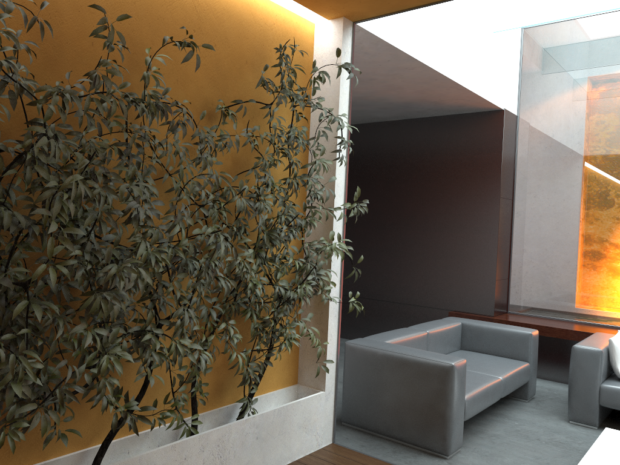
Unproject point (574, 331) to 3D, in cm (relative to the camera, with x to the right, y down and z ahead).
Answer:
(275, 103, 558)

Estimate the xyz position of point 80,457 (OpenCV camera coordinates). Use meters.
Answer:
(-1.11, 1.08, 2.59)

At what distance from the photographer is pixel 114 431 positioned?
2417mm

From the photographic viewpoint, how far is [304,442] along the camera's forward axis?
3577 mm

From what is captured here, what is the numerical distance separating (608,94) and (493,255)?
85.1 inches

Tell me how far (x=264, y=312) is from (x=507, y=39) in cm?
460

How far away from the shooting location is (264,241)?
3.19m

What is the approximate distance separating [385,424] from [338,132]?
214cm

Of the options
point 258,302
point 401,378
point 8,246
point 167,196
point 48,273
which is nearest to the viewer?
point 8,246

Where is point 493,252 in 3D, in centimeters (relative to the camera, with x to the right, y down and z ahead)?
(212, 23, 623)

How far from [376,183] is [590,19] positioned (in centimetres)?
309

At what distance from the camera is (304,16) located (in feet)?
12.9

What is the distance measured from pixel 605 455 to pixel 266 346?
2.32 metres

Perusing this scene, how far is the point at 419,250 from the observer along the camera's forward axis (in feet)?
22.3

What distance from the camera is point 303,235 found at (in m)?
3.86

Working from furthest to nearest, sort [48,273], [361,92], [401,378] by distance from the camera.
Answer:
1. [361,92]
2. [401,378]
3. [48,273]

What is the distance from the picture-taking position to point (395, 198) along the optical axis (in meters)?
7.05

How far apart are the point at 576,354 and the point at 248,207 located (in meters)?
3.05

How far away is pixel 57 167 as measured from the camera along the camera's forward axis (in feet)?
7.29

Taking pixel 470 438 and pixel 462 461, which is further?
pixel 470 438

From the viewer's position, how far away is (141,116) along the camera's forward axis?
104 inches

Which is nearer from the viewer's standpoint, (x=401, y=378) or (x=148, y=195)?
(x=148, y=195)

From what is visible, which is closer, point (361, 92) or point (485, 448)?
point (485, 448)
